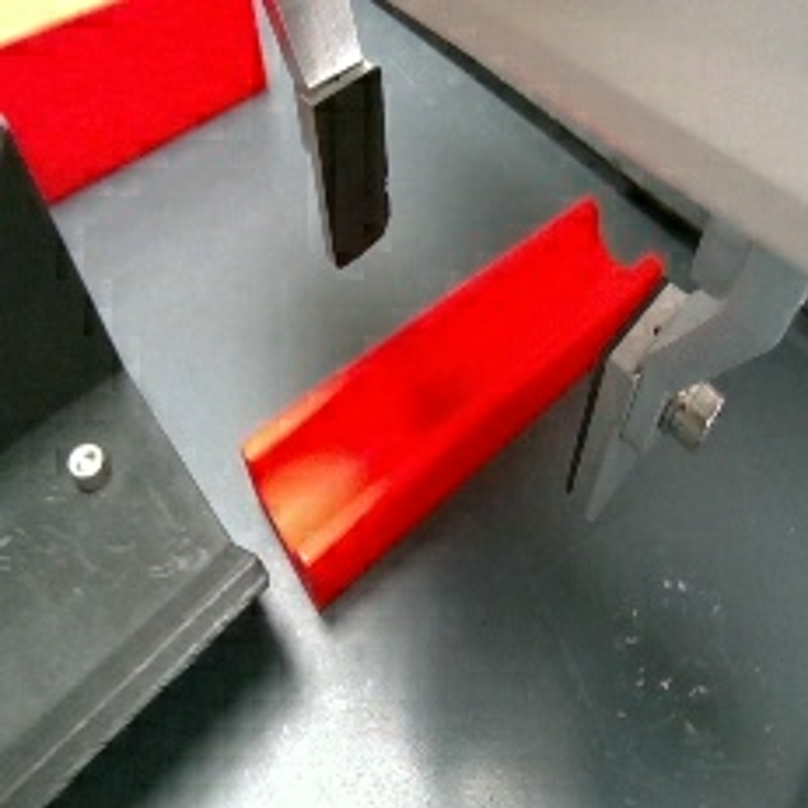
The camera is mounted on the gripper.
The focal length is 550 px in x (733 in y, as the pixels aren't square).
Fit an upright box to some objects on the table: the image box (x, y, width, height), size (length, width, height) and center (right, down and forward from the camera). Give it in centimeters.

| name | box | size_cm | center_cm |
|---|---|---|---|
| red plastic channel block | [245, 199, 416, 410] | [14.8, 4.0, 2.4] | [2.4, -0.3, 18.5] |

